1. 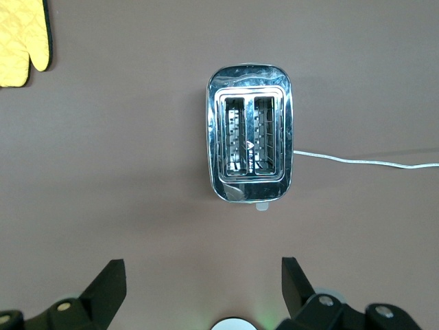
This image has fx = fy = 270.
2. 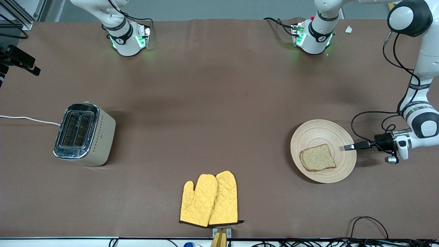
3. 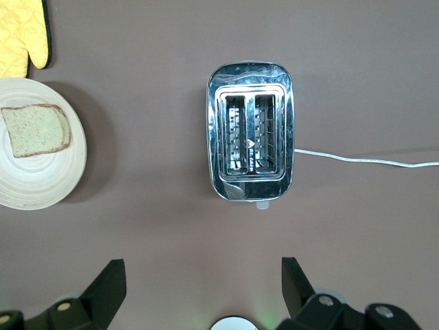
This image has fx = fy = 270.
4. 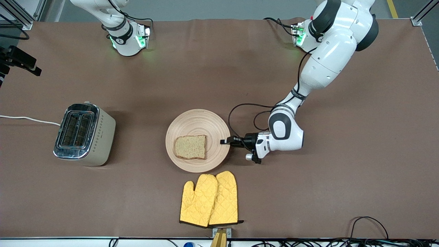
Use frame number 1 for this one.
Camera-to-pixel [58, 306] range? Somewhere near 10.2 cm.
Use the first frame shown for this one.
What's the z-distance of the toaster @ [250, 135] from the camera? About 48.4 cm from the camera.
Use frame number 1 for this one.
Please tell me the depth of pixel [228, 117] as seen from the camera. About 51.1 cm.
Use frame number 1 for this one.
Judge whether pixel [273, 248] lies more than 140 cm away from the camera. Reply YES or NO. NO.
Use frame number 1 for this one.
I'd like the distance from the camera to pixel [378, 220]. Its depth is about 68.5 cm.
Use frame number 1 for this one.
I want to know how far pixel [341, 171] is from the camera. 66.6 cm or so.
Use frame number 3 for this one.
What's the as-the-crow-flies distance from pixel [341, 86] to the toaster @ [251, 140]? 31.1 cm
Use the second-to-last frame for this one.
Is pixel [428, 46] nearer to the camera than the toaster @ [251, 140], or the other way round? It's the toaster @ [251, 140].
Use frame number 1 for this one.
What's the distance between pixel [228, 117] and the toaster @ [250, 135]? The distance is about 5.9 cm.
